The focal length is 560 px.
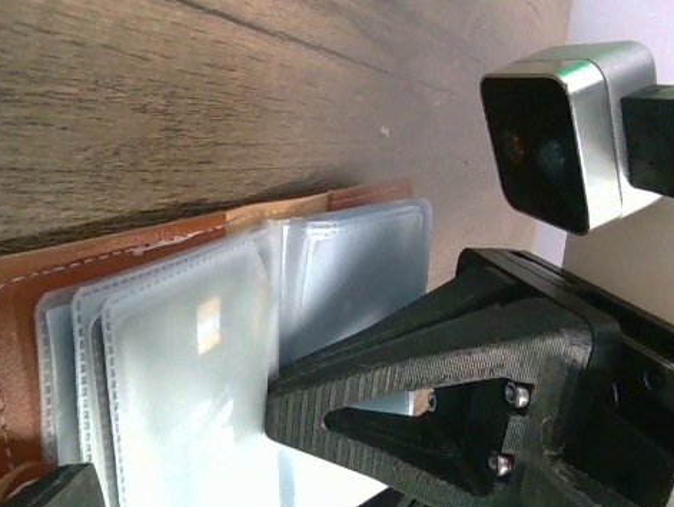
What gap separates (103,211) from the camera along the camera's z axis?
98 millimetres

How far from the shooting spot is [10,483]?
8.2cm

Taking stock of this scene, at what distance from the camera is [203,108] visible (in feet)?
0.387

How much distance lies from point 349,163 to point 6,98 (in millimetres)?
119

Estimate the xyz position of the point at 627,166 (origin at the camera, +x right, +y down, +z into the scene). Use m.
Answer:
(0.071, -0.021, 0.142)

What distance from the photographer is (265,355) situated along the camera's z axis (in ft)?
0.457

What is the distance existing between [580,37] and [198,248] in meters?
0.650

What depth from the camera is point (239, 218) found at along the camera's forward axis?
0.129 meters

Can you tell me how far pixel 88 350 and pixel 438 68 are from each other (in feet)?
0.685

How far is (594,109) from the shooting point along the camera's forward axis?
13.6cm

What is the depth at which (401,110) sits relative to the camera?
0.721 ft

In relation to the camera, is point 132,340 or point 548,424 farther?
point 548,424

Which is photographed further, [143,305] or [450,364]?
[450,364]

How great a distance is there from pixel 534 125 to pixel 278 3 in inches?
2.84

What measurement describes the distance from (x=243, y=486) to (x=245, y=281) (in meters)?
0.055

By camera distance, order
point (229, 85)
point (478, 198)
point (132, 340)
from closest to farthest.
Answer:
point (132, 340), point (229, 85), point (478, 198)

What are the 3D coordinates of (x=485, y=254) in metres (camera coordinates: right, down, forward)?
(0.049, 0.000, 0.189)

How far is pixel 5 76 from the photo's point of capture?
7.9cm

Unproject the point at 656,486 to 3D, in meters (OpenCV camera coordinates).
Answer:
(0.072, 0.052, 0.125)

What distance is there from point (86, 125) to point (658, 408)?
0.136 m

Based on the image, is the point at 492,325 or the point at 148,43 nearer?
the point at 148,43

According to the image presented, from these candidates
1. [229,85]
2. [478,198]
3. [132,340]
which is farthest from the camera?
[478,198]

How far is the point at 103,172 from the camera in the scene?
0.317 feet
